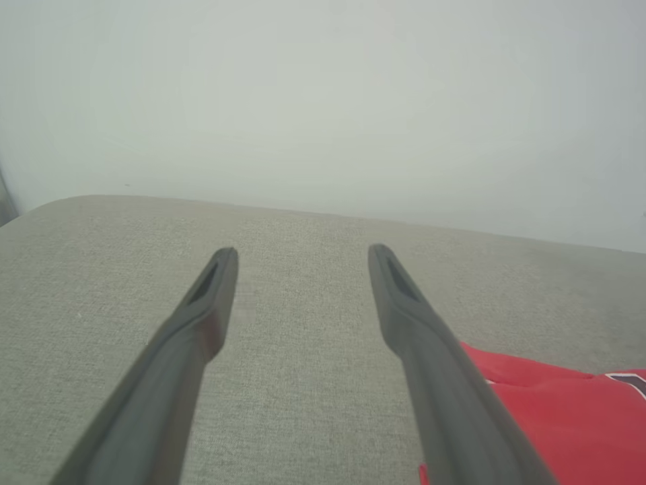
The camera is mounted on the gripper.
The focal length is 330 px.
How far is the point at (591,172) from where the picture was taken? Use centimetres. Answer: 66.0 cm.
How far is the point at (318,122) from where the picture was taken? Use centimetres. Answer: 61.5 cm.
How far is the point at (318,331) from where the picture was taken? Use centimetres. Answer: 29.1 cm.
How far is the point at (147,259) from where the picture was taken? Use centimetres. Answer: 34.9 cm.
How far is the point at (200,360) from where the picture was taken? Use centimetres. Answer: 7.3 cm.
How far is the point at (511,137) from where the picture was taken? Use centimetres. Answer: 62.5 cm.
